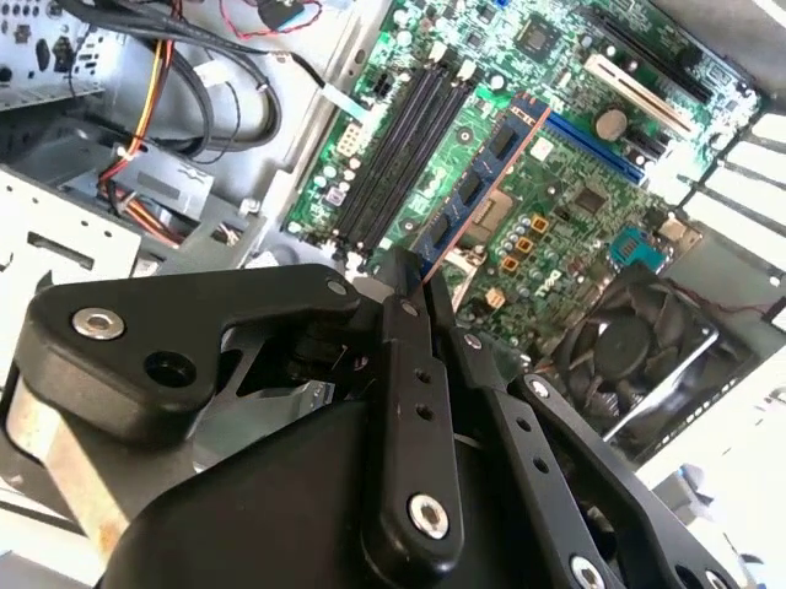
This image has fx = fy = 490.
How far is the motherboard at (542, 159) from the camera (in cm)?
33.0
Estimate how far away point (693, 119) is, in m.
0.324
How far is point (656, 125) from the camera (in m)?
0.325
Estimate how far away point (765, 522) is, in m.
0.548
